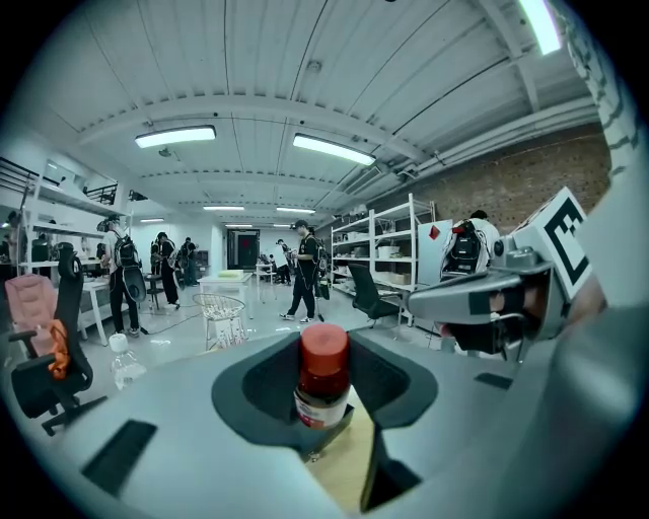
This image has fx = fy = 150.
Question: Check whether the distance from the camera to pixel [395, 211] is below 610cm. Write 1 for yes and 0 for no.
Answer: 1

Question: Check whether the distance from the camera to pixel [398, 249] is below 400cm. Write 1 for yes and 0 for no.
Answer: 1

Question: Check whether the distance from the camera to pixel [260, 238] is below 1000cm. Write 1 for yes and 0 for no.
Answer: 1

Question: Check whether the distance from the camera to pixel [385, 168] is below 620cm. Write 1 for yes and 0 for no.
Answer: 1

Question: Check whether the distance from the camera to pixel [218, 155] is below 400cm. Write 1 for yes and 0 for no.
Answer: 1

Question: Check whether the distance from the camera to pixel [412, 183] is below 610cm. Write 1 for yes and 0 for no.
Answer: 1

